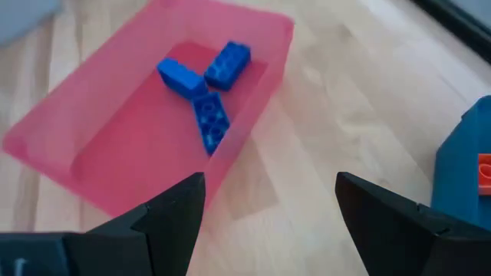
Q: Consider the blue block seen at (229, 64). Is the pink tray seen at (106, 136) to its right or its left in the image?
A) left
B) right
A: A
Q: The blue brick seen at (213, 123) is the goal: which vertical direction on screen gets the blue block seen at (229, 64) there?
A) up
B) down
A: B
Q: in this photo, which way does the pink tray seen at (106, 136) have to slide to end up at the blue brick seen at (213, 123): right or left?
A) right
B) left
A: A
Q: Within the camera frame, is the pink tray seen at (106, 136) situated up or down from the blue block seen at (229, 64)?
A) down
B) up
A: A
